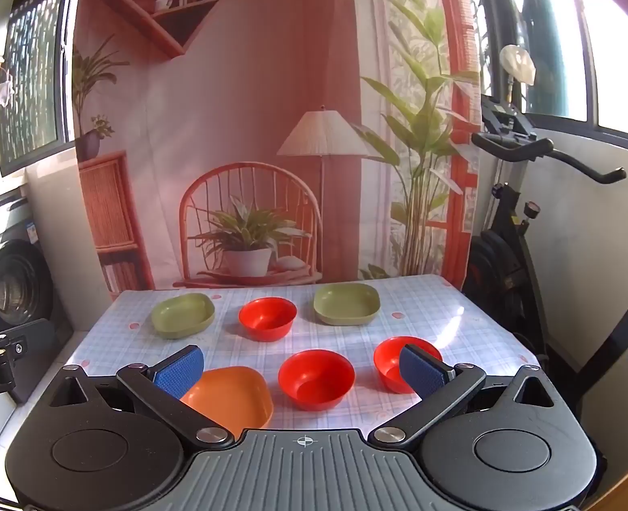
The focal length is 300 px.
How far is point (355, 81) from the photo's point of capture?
0.68 metres

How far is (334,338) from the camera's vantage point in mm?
580

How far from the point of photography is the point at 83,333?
4.283ft

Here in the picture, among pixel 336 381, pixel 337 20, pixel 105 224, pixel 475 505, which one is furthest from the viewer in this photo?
pixel 105 224

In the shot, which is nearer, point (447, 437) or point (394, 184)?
point (447, 437)

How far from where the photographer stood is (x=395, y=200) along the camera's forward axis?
828 mm

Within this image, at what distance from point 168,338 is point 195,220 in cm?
35.7

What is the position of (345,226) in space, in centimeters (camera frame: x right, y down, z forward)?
(8.9, -8.1, 85.4)

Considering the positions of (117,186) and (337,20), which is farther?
(117,186)

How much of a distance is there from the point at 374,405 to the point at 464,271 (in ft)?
2.21

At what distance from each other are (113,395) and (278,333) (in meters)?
0.49

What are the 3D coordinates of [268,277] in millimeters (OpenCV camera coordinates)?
(-135, 66, 889)

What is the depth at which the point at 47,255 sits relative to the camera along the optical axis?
1.13 meters

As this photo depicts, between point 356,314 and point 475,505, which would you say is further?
point 356,314

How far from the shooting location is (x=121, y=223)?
30.31 inches

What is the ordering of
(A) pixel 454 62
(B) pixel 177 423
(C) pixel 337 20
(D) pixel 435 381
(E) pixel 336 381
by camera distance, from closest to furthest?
(B) pixel 177 423
(D) pixel 435 381
(E) pixel 336 381
(C) pixel 337 20
(A) pixel 454 62

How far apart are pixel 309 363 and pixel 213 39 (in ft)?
2.59

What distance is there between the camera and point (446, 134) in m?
0.76

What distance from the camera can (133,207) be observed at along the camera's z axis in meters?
0.76

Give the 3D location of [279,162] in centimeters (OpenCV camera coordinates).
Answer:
(-8.8, -24.2, 75.7)

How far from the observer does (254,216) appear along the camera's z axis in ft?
2.66

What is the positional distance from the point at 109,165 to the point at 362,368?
0.84 metres

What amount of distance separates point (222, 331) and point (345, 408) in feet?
1.03
